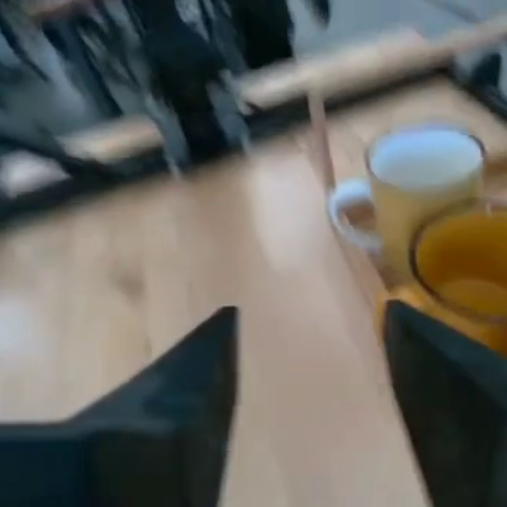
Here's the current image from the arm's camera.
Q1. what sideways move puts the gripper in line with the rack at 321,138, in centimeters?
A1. It's 4.6cm to the right.

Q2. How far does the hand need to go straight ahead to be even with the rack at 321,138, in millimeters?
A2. Roughly 384mm ahead of the tips.

